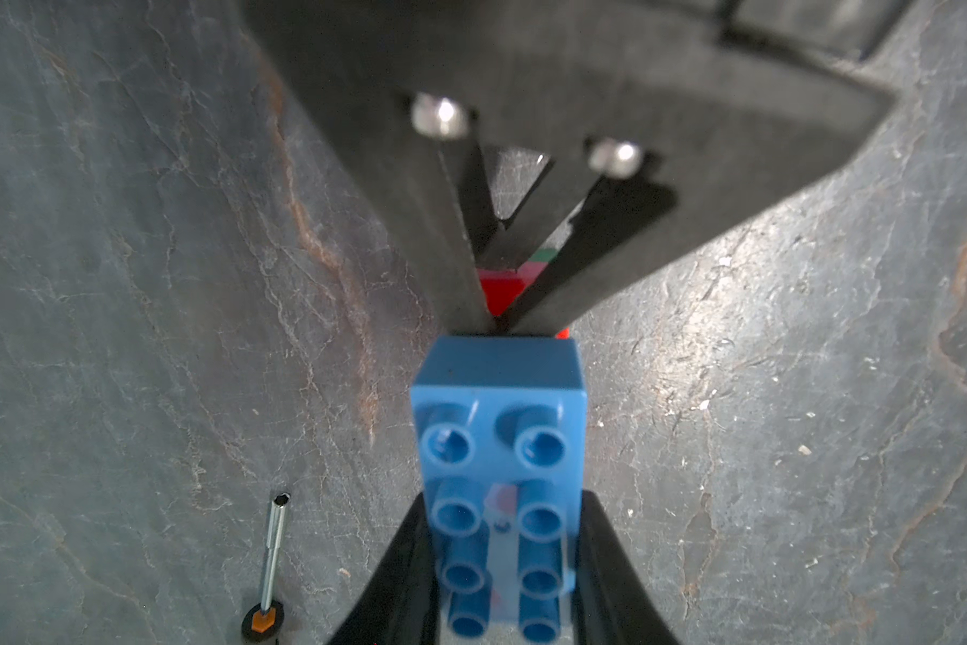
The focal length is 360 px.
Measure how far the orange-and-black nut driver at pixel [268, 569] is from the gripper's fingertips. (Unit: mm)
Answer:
That's about 225 millimetres.
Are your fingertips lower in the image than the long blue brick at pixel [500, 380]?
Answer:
Yes.
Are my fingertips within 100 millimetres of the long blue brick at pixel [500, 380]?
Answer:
Yes.
